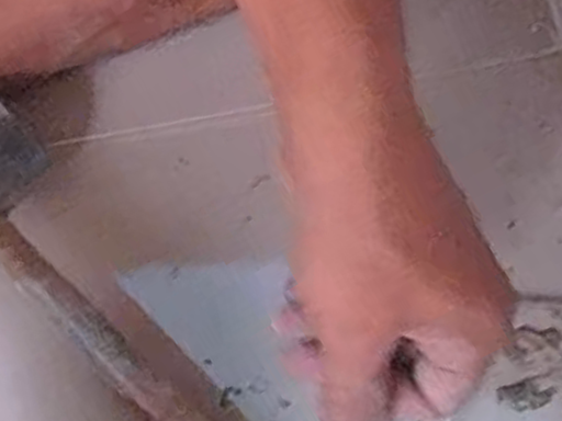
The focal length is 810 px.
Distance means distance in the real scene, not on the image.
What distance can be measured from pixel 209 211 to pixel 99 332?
3.47 inches

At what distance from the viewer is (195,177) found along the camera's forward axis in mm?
425

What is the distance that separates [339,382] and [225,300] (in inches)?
4.93

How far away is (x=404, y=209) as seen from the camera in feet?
0.89

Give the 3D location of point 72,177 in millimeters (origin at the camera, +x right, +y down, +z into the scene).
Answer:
(-107, -17, 413)

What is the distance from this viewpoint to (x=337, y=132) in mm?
267

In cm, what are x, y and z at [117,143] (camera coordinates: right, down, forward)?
(-8.5, -3.5, 42.2)

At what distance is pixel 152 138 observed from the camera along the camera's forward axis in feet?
1.39

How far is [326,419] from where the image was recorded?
323mm

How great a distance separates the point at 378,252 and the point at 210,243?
16.6cm

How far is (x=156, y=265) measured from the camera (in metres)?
0.41

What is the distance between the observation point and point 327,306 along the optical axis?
0.28 m

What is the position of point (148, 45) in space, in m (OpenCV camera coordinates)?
(-0.070, -0.087, 0.431)

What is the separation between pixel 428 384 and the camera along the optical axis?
317 mm

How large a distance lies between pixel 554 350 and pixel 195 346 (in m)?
0.18

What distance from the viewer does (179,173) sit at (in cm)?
42.5
